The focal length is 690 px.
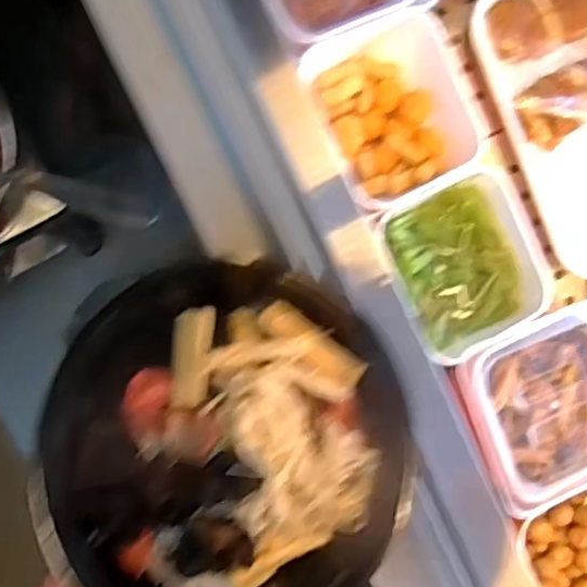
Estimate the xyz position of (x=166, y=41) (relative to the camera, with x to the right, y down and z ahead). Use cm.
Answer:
(-9.4, -17.7, 51.9)

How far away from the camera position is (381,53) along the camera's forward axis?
2.317ft

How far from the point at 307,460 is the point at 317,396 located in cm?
4.1

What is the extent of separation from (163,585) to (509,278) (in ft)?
1.446

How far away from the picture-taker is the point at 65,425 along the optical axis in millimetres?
388

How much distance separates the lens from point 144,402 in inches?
16.26

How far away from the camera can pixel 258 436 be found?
1.374ft

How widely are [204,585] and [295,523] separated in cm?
7.0

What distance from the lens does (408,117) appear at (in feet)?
2.309

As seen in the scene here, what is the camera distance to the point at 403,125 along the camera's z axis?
2.314 ft

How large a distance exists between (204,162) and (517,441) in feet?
1.245

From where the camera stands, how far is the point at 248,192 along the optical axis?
1.705 ft

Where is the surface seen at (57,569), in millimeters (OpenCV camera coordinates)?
(-135, 158, 372)

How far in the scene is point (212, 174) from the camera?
20.42 inches

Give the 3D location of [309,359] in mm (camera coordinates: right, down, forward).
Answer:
(9, 45, 444)

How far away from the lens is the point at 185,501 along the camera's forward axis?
1.340 feet

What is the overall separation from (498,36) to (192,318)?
0.491 m
